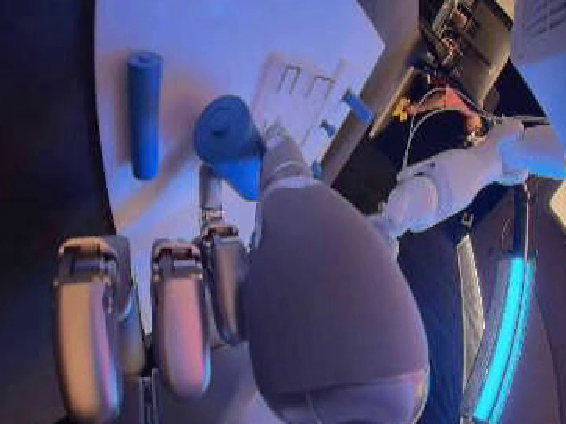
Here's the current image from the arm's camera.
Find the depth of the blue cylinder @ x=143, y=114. About 7.5 cm
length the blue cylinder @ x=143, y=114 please About 4.8 cm
